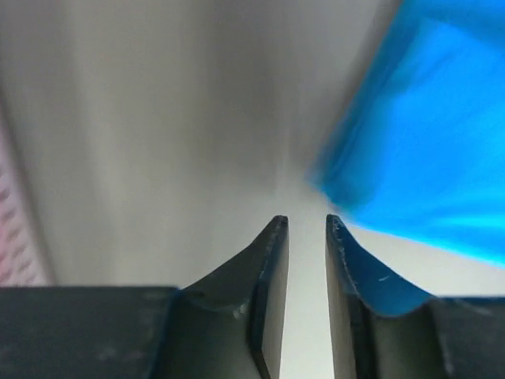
What's the distance from the claw tips to the shirt at pixel x=490, y=137 in m?
0.076 meters
